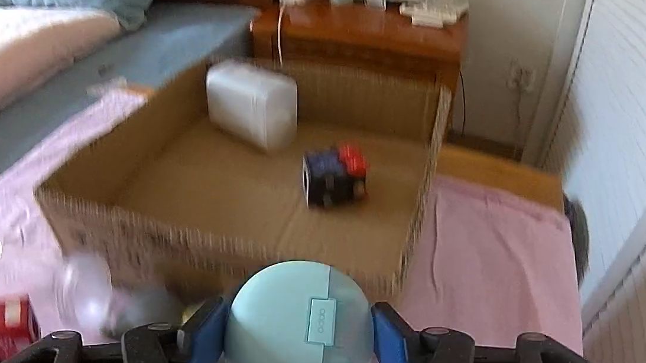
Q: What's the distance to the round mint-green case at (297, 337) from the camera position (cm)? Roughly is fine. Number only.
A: 12
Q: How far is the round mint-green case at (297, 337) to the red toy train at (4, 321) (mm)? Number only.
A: 208
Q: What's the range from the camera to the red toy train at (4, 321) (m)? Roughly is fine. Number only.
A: 0.22
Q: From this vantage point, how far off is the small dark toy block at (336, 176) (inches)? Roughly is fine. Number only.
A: 13
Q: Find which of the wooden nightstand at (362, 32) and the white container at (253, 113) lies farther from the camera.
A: wooden nightstand
